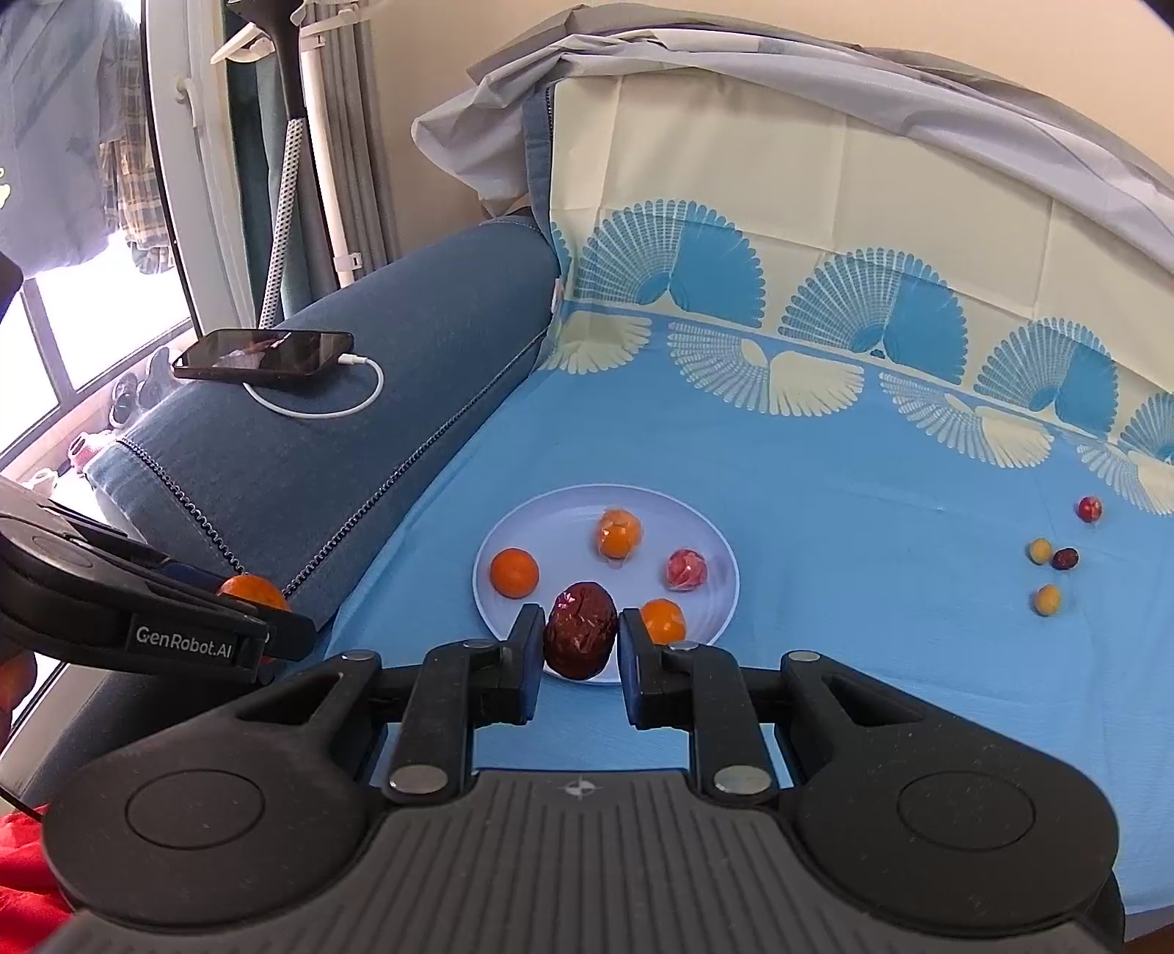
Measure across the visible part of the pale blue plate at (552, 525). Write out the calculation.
Real span ≈ 20.6 cm
Edge pixels: (475, 560), (737, 565)
Span in pixels = √((737 - 475)² + (565 - 560)²) = 262 px
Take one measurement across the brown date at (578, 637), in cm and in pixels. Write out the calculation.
Real span ≈ 2.6 cm
Edge pixels: (566, 677), (596, 583)
Span in pixels = √((596 - 566)² + (677 - 583)²) = 99 px
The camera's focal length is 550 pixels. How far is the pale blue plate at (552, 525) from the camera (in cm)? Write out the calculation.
Depth = focal length × real span / span in pixels = 550 × 20.6 / 262 = 43.2 cm
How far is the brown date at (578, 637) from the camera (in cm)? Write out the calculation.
Depth = focal length × real span / span in pixels = 550 × 2.6 / 99 = 14.4 cm
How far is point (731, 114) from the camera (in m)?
0.59
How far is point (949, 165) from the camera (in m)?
0.51
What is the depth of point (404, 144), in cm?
94.7
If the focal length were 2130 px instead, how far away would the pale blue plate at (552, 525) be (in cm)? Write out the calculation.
Depth = focal length × real span / span in pixels = 2130 × 20.6 / 262 = 167.5 cm
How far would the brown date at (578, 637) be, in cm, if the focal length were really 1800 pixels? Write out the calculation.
Depth = focal length × real span / span in pixels = 1800 × 2.6 / 99 = 47.3 cm
